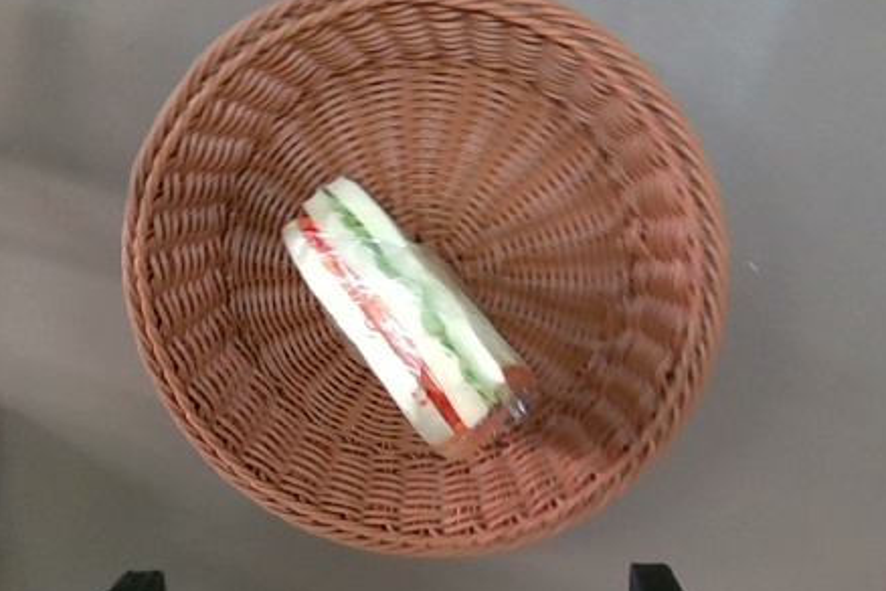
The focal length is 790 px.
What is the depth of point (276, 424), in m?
0.44
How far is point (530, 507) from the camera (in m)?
0.42
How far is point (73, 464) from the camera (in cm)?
47.9
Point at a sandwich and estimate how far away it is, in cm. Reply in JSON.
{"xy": [401, 320], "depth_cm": 34.6}
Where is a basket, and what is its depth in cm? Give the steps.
Location: (607, 181)
Endpoints: (122, 263), (723, 263)
Size in pixels = 723 - 122 = 601 px
Real size: about 29.2 cm
Distance from the camera = focal length * real size / size in pixels = 790 * 29.2 / 601 = 38.4 cm
